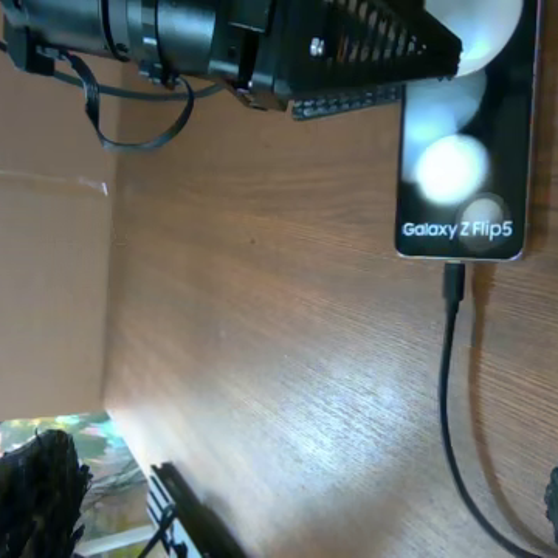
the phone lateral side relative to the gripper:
right
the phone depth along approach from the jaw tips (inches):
7
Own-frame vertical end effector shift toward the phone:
up
